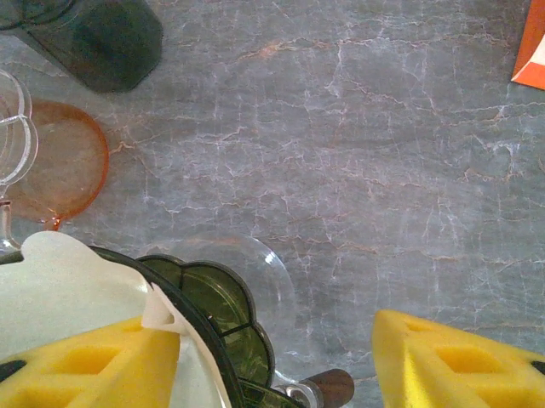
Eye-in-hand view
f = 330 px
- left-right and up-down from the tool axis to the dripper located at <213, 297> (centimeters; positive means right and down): -3, 4
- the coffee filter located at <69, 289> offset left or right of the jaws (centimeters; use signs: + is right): -6
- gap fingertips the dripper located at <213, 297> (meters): 0.07
